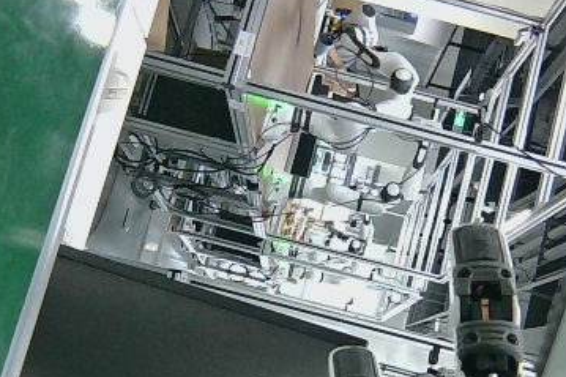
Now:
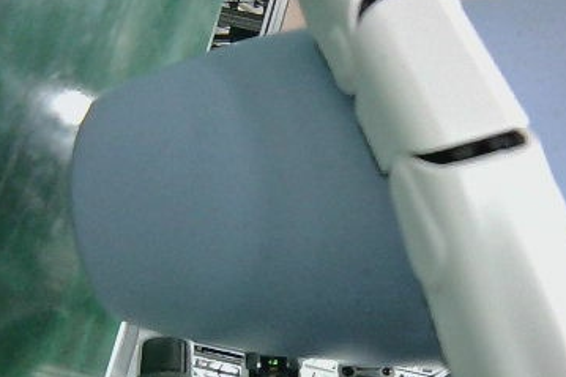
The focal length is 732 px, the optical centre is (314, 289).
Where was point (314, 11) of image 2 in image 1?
moved
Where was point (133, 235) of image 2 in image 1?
out of view
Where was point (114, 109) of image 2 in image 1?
out of view
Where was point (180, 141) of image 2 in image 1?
out of view
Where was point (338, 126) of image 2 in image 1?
out of view
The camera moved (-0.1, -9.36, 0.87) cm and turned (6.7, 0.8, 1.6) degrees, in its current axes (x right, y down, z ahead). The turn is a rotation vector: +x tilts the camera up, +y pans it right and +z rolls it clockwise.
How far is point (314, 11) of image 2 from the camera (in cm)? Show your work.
Match in image 1: it moved, so can't triangulate
Depth ≈ 10.3 cm
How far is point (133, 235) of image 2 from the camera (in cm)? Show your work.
Match in image 1: out of view, so can't triangulate
Depth ≈ 11.8 cm
